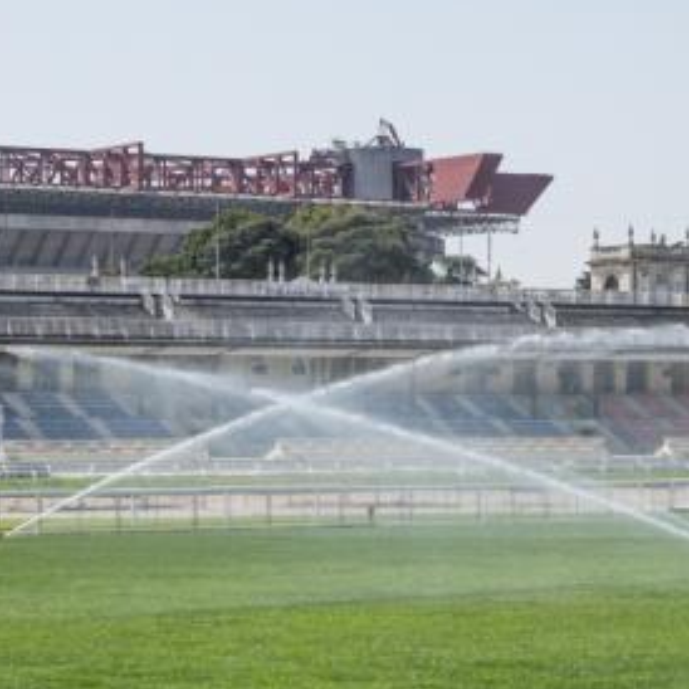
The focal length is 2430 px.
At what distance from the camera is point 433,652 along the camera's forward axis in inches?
949

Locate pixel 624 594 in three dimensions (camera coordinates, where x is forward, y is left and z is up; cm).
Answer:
(3128, -362, -323)

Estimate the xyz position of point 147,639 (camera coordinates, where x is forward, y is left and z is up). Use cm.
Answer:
(2567, 207, -310)

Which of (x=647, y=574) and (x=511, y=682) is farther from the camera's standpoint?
(x=647, y=574)

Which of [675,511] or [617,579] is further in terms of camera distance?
[675,511]

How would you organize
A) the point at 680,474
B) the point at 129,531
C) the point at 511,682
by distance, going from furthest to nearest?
1. the point at 680,474
2. the point at 129,531
3. the point at 511,682

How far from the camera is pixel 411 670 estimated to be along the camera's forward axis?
74.0ft

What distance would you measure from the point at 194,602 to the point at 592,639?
731 cm

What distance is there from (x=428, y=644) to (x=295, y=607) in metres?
5.19

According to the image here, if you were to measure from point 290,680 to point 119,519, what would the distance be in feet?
109

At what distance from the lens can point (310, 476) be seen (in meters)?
75.9

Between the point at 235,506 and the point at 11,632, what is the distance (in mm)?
37078

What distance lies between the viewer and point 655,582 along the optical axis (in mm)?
33571

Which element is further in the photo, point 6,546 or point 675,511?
point 675,511

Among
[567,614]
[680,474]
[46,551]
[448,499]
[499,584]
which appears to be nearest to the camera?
[567,614]

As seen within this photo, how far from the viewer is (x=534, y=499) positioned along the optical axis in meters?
61.9

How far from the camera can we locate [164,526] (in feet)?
176

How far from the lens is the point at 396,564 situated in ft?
128

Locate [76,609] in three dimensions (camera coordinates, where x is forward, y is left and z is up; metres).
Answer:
(29.73, 3.25, -3.22)

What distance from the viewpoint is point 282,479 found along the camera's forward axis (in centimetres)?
7570

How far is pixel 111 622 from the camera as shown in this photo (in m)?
27.9

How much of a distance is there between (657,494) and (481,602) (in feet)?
123

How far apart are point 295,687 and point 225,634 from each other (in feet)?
16.4
